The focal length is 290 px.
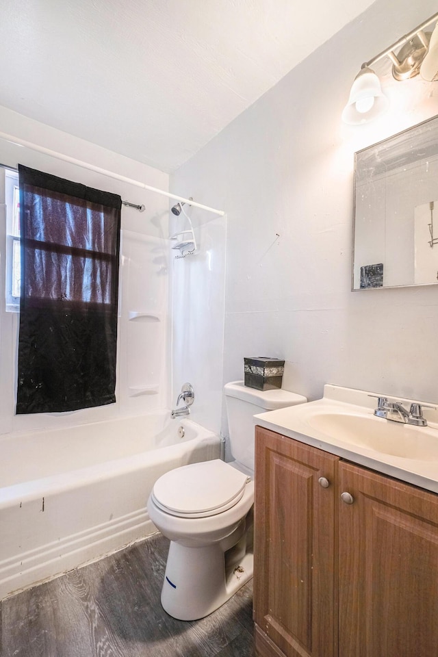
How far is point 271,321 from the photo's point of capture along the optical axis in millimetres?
1552

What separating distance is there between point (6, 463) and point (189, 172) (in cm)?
232

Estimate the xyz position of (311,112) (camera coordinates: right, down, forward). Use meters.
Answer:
(0.44, -1.03, 1.37)

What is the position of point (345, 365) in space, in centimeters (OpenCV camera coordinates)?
(53, 16, 121)

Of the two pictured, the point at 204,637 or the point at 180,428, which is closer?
the point at 204,637

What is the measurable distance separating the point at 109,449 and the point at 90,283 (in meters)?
1.19

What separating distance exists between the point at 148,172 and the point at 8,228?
1165mm

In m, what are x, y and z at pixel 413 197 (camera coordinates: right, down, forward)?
(0.69, -0.47, 1.02)

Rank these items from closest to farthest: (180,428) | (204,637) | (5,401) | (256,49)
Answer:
(204,637) < (256,49) < (5,401) < (180,428)

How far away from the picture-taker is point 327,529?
76cm

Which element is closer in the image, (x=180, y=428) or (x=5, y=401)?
(x=5, y=401)

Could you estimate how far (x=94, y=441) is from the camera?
2.02 metres

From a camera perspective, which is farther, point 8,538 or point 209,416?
point 209,416

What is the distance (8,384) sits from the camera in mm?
1752

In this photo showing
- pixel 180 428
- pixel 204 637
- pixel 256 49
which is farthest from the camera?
pixel 180 428

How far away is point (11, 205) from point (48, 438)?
148 cm

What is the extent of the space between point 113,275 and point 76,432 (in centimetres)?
112

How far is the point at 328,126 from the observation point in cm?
129

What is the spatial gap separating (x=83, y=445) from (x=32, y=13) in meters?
2.26

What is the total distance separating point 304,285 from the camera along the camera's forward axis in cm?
139

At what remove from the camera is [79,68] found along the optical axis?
1.46m

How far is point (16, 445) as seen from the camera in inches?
68.6

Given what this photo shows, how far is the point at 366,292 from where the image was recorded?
3.79 feet
